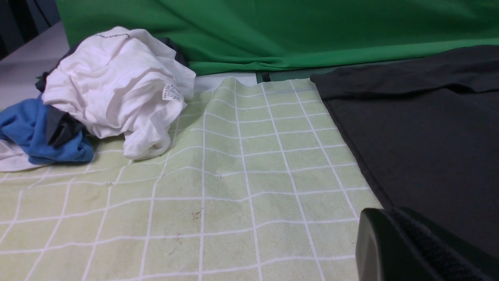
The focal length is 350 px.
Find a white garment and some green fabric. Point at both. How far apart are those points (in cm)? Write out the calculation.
White garment: pixel (108, 81), depth ≈ 44.2 cm
Green fabric: pixel (234, 34), depth ≈ 60.8 cm
Offset across the image ≈ 18.7 cm
Depth offset = 60.8 - 44.2 = 16.6 cm
Straight-line distance = √(offset across the image² + depth offset²) = √(18.7² + 16.6²) = 25.0 cm
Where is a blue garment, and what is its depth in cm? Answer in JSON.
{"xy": [23, 117], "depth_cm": 43.0}
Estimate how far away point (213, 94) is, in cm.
52.5
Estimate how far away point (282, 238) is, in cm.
30.3
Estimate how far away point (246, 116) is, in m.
0.493
